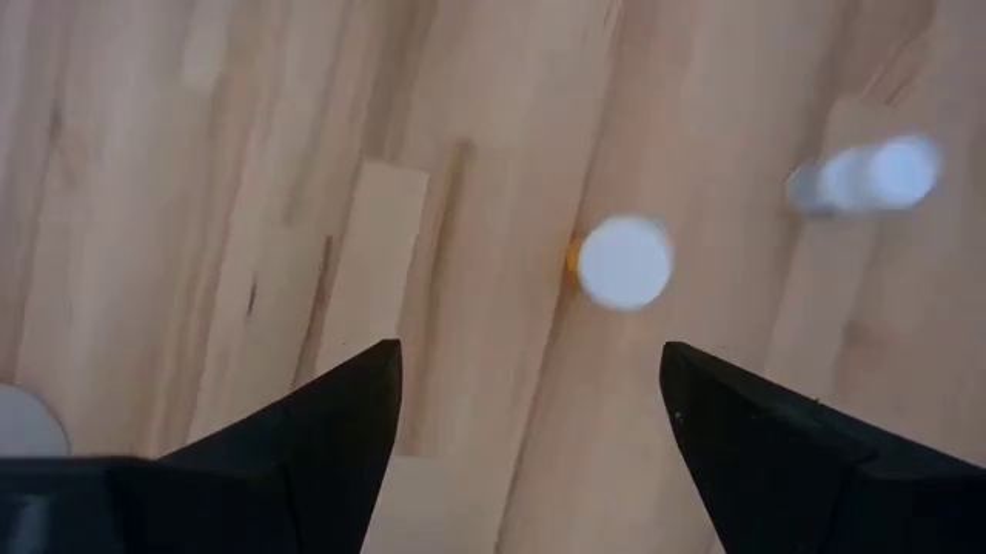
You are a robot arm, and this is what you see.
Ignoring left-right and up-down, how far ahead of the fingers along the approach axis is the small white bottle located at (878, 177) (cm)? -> 15 cm
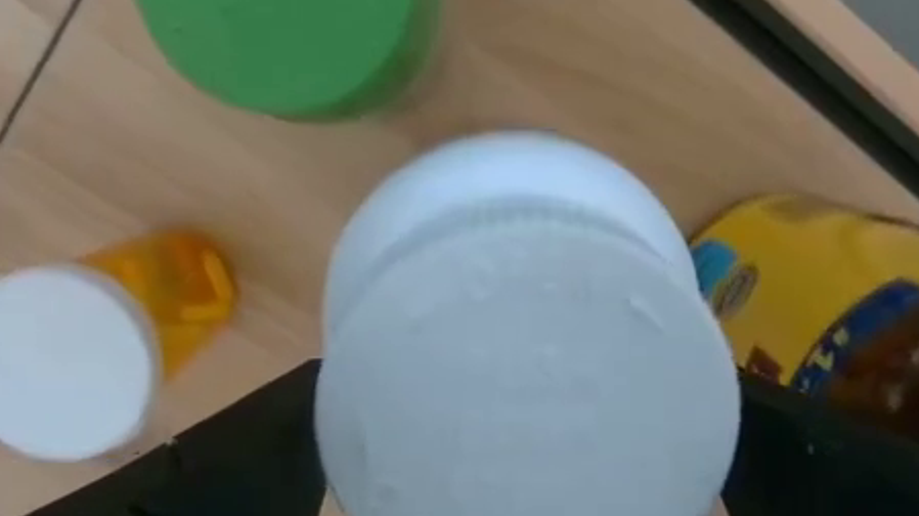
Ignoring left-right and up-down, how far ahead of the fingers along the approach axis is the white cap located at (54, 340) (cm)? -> 3 cm
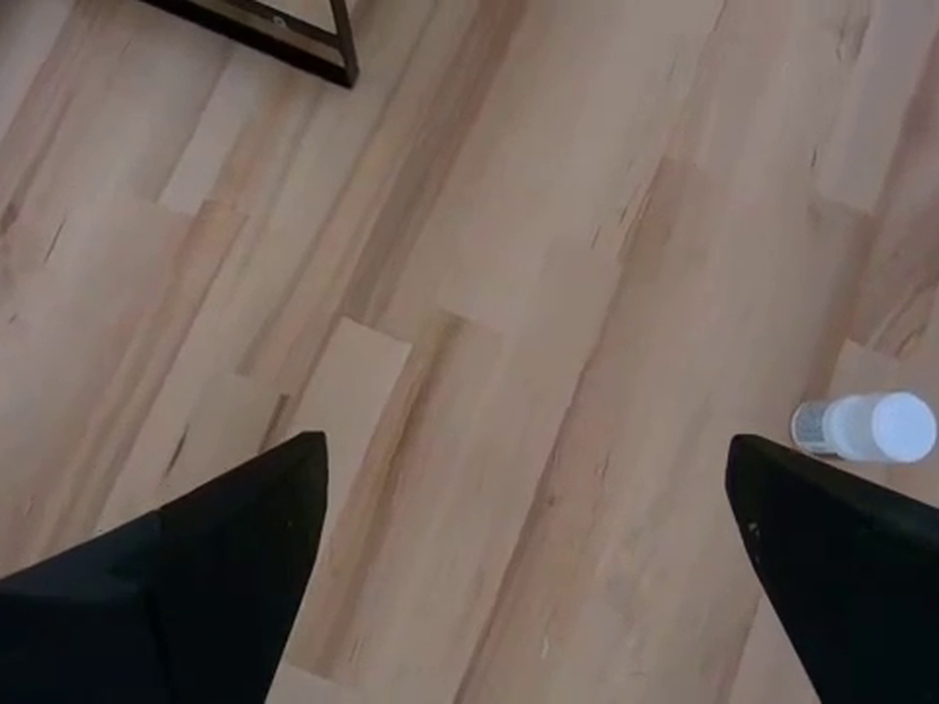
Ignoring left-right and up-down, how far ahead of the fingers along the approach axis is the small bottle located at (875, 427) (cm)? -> 17 cm
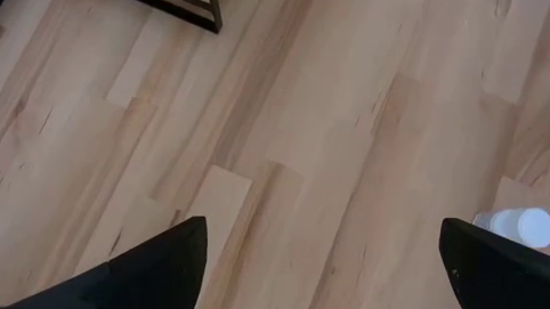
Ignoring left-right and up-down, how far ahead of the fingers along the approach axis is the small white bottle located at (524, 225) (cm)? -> 17 cm
